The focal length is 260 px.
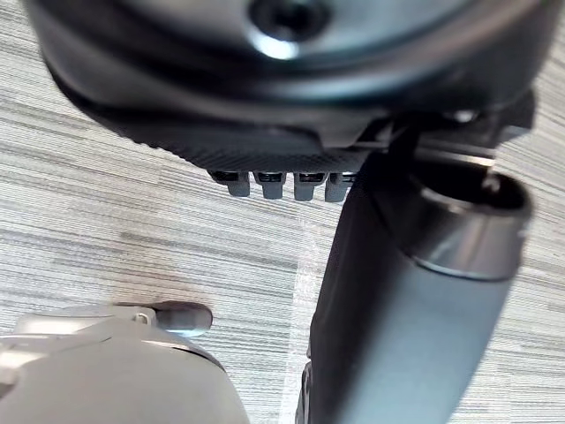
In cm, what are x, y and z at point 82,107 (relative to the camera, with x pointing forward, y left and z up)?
(6.5, 5.3, 3.0)

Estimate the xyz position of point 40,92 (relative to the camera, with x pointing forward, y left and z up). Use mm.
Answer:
(489, 484, 255)

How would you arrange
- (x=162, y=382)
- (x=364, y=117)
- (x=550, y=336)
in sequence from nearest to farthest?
(x=364, y=117) → (x=162, y=382) → (x=550, y=336)

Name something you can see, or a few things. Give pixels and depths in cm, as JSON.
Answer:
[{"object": "thumbs", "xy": [397, 300], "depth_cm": 5.0}]

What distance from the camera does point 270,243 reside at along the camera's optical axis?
1.915 feet

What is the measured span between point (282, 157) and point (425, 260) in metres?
0.05

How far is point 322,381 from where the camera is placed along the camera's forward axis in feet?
0.22

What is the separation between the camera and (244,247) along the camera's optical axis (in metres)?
0.56

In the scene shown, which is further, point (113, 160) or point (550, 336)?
point (550, 336)

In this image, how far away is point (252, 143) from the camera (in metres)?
0.07

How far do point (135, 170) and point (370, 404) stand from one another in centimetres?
58.9

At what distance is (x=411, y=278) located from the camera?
0.05 m

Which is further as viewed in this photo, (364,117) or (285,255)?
(285,255)

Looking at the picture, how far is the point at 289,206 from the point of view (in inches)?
23.86

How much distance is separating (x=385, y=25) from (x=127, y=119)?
59 millimetres

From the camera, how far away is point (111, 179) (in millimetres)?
509

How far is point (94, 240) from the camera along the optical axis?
1.611ft

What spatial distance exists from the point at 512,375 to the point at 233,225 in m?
0.92
